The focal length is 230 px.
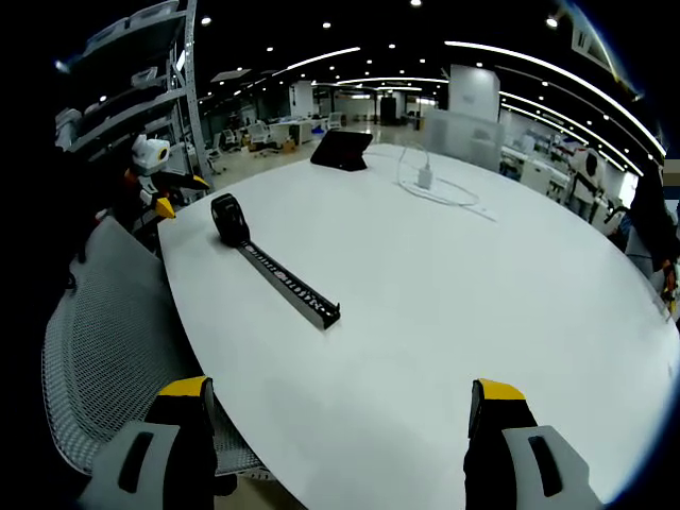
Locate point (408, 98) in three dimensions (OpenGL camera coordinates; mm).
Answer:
(1675, 4339, -4256)

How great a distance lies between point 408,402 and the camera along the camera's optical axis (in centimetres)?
17.3

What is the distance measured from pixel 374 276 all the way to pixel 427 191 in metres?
0.339

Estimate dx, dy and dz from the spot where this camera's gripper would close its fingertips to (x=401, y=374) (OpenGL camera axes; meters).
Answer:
(0.053, -0.038, -0.069)

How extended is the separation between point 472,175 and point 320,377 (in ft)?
2.564

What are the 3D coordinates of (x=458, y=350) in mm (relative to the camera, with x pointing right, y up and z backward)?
(125, -85, -208)

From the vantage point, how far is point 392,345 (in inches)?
8.62

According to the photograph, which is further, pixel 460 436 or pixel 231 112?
pixel 231 112

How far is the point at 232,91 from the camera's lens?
385.8 cm

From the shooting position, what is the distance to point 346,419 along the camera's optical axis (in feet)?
0.540

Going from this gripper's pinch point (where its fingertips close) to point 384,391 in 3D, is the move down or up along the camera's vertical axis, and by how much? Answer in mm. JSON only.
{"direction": "down", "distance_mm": 49}

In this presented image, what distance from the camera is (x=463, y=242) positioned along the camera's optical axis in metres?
0.349

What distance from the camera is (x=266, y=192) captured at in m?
0.518

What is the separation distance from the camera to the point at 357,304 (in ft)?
0.855

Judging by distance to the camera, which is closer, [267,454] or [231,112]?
[267,454]

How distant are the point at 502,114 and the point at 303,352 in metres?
5.089

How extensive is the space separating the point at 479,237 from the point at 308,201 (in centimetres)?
35.6

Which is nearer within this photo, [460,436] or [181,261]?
[460,436]

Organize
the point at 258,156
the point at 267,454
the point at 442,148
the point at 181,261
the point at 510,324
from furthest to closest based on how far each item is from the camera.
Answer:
the point at 258,156 → the point at 442,148 → the point at 181,261 → the point at 510,324 → the point at 267,454

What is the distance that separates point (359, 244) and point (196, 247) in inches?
12.05

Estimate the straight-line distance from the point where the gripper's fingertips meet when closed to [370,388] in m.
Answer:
0.079

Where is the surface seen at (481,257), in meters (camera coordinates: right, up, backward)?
(0.230, 0.022, -0.319)

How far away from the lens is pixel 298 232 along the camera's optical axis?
1.241ft

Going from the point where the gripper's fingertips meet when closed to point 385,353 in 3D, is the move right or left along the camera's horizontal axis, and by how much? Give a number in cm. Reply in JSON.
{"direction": "right", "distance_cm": 3.9}

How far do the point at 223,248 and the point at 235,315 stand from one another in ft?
0.524

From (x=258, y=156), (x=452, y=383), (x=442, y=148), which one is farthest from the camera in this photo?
(x=258, y=156)

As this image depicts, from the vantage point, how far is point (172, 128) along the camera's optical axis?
3.611 feet
